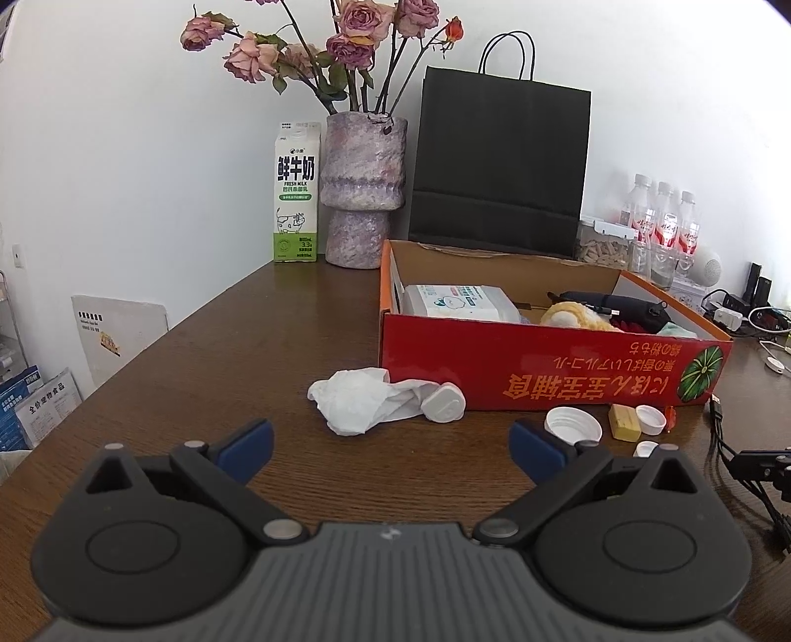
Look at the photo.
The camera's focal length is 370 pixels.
### Tell me the distance between the black pouch located at (613,304) and the crumpled tissue located at (353,402).
0.304 meters.

### Given the white packet and the black bag, return the one farther from the camera.
The black bag.

### At what distance from the camera does the milk carton appear?
0.547 meters.

### Tell me if the white lid is wider than 0.05 meters. Write 1 for yes and 0 for no.
0

### Which is closer: the black pouch, the crumpled tissue?
The crumpled tissue.

